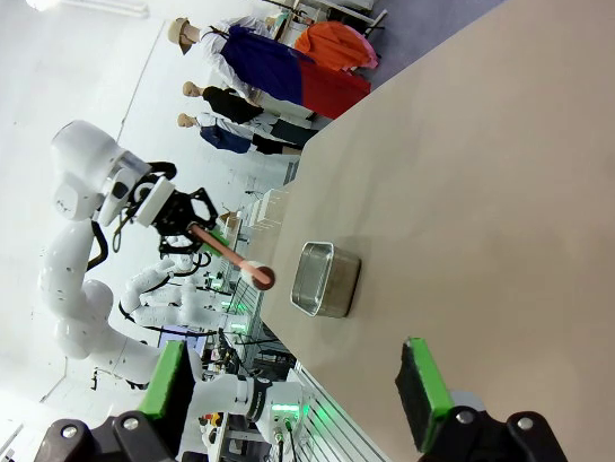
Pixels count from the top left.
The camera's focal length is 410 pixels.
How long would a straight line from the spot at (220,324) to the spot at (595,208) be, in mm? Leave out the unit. 2129
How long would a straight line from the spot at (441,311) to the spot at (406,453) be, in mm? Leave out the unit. 169
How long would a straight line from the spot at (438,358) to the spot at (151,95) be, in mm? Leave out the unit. 4550
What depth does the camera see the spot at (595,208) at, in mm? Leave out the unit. 275
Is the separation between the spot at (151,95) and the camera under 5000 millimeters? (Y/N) Y
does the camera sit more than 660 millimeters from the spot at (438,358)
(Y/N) N
